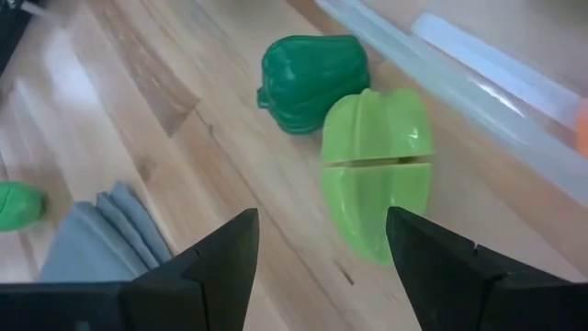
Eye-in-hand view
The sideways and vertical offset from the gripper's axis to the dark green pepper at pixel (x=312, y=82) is 0.3 cm left and 4.3 cm up.
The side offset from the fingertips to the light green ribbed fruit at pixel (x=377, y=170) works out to 2.4 cm right.
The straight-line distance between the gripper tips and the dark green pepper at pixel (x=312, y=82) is 6.6 cm.
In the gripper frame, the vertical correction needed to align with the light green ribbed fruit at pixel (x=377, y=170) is 0.9 cm up.
